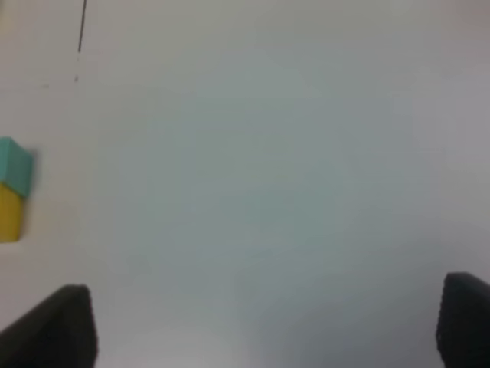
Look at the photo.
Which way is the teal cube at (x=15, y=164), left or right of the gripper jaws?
Left
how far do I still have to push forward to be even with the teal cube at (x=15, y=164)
~0.27 m
